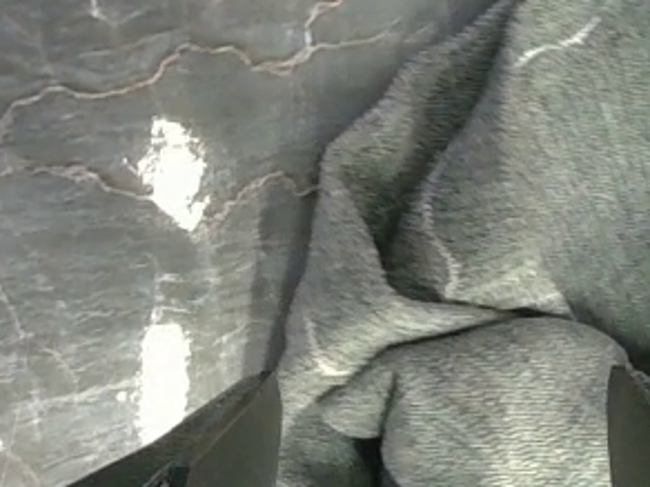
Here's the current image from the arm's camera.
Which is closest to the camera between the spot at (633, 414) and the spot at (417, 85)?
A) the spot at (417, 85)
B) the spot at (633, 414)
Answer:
B) the spot at (633, 414)
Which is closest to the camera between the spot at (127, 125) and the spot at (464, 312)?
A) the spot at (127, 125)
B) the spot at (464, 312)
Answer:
A) the spot at (127, 125)
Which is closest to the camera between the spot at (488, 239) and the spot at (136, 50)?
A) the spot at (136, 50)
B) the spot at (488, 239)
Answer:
A) the spot at (136, 50)
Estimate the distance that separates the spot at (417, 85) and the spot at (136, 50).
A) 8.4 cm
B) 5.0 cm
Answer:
B) 5.0 cm
